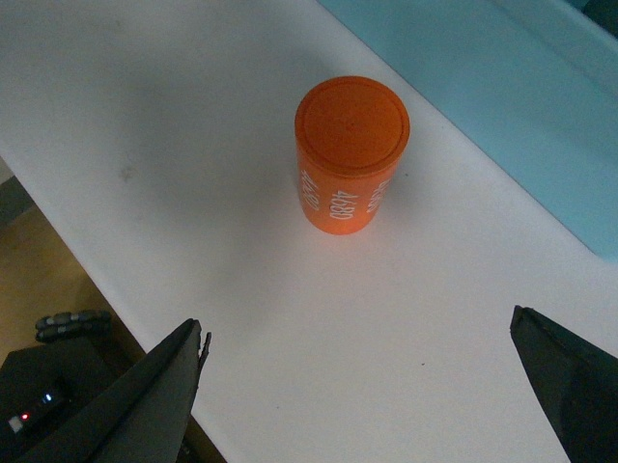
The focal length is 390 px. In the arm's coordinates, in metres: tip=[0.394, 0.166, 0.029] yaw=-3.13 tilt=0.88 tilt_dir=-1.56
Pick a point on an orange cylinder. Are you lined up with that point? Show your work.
Orange cylinder: pixel (352, 122)
Going straight down, the gripper lands at: (321, 351)
Error right in the image ~ 0.009 m
Error up in the image ~ 0.087 m
Image right, in the arm's axes = (cos(yaw), sin(yaw)) = (cos(-3.13), sin(-3.13)) = (-1.000, -0.012)
Image up, in the arm's axes = (-sin(yaw), cos(yaw)) = (0.012, -1.000)
Move = error right * image right + error up * image up = 0.009 * (-1.000, -0.012) + 0.087 * (0.012, -1.000) = (-0.008, -0.087) m
Target = tip + move = (0.394, 0.166) + (-0.008, -0.087) = (0.386, 0.079) m
Distance to move = sqrt((-0.008)**2 + (-0.087)**2) = 0.087 m
Lined up (within 0.02 m)? 0.087 >= 0.02, so no
